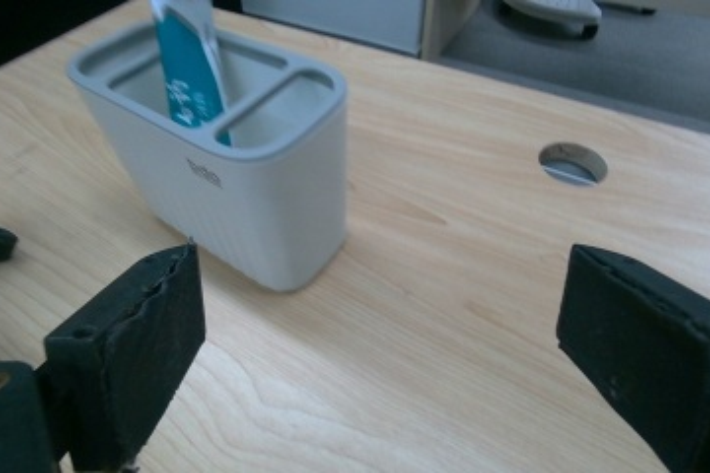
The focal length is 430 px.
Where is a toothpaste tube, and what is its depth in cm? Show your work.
Location: (186, 36)
Edges: (162, 65), (217, 58)
Size in the image = √((217 − 162)² + (65 − 58)²) = 55 px
Real size ≈ 3.0 cm
Depth = focal length × real size / size in the image = 430 × 3.0 / 55 = 23.5 cm
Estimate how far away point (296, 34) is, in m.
0.474
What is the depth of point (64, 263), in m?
0.284
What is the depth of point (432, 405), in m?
0.219
